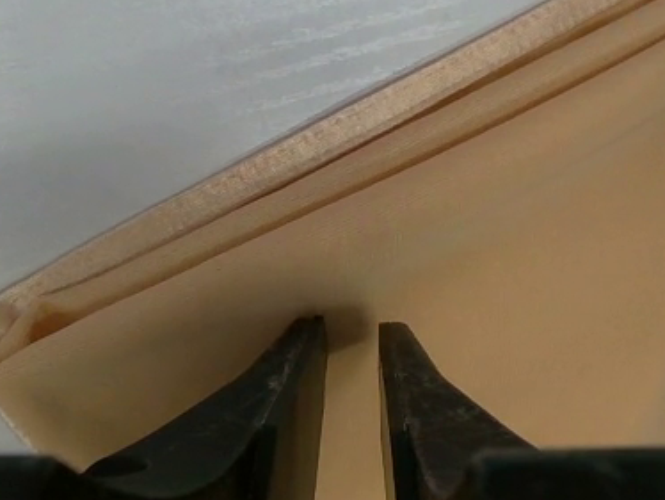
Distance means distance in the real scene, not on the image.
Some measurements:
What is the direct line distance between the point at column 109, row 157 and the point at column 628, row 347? Roughly 5.7 inches.
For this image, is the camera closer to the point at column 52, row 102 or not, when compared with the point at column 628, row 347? Yes.
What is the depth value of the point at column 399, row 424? The camera is 3.5 inches from the point at column 399, row 424.
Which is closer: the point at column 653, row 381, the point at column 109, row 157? The closer one is the point at column 109, row 157.
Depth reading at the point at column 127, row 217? 5.2 inches from the camera.
